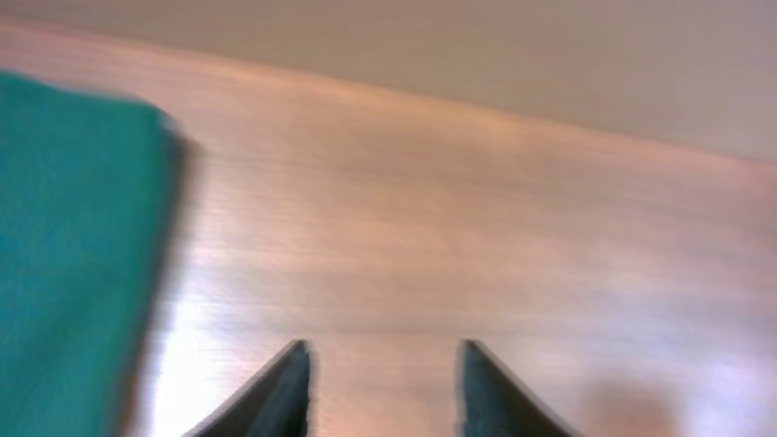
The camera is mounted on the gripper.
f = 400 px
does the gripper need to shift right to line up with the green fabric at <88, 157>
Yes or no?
no
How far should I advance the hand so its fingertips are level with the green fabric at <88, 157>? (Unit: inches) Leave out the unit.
7.1
